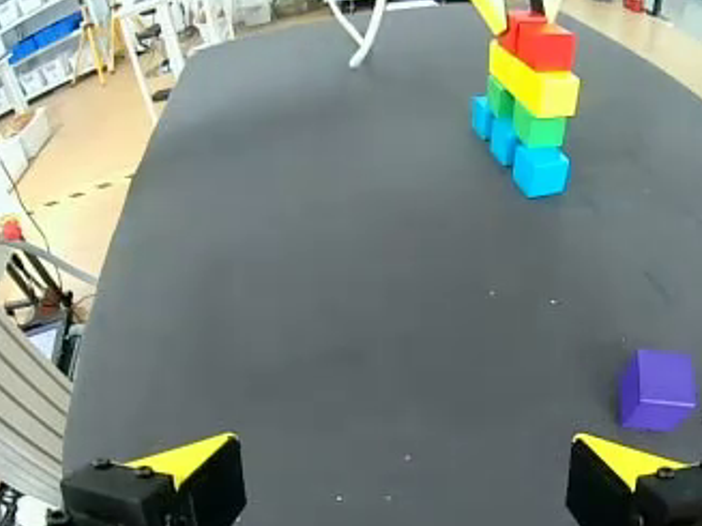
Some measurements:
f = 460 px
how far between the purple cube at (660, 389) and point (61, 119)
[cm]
roughly 381.0 centimeters

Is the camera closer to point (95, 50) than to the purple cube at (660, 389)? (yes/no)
no

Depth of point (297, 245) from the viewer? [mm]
The depth is 315 millimeters.

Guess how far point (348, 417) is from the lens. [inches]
Roughly 8.6 inches from the viewpoint.

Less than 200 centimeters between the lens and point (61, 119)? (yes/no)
no

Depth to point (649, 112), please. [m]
That's 0.392 meters.

